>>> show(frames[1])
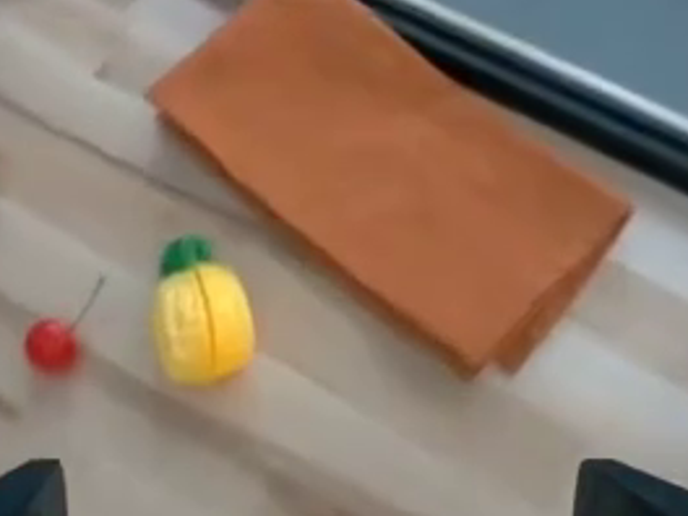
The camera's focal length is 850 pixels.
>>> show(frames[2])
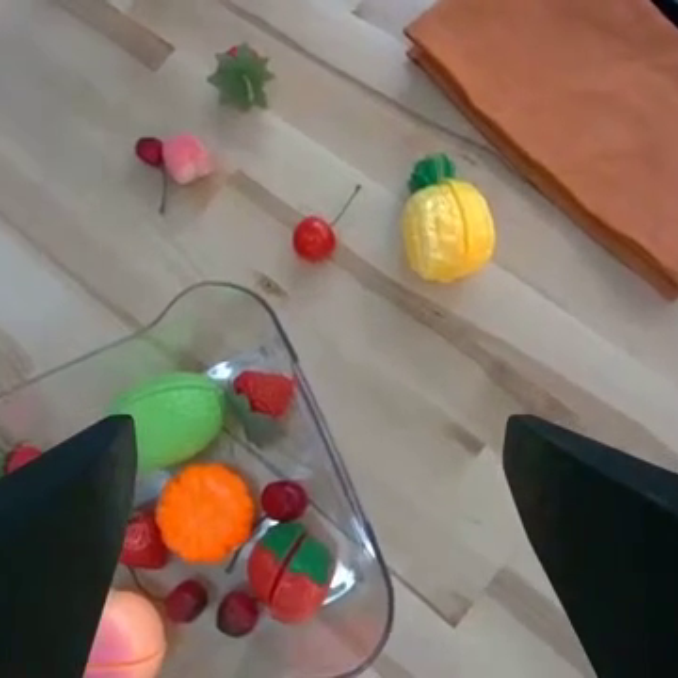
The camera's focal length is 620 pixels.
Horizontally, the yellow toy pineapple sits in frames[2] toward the right.
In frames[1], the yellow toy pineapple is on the left.
